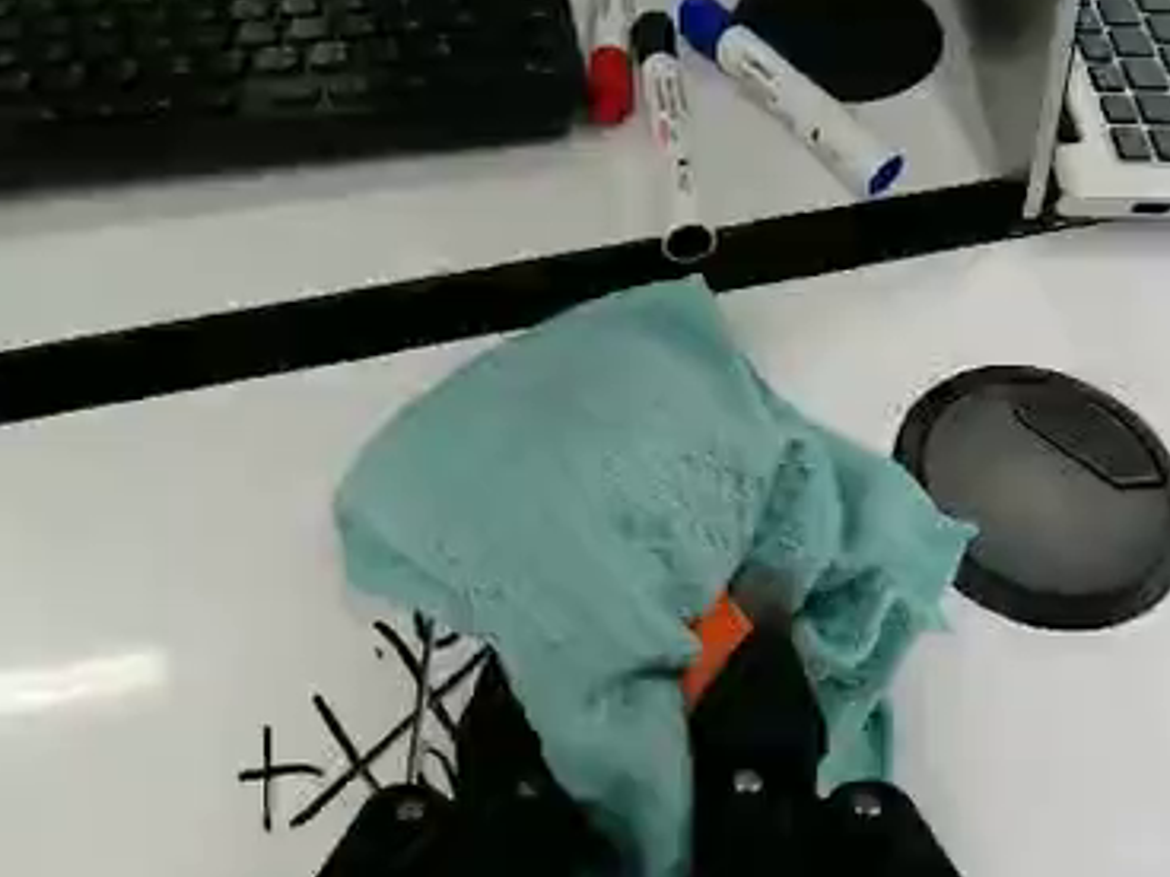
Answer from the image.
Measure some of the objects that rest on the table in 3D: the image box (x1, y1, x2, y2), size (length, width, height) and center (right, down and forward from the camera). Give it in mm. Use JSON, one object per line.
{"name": "whiteboard marker", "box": [630, 13, 715, 264], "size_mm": [112, 17, 18], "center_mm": [32, -115, 293]}

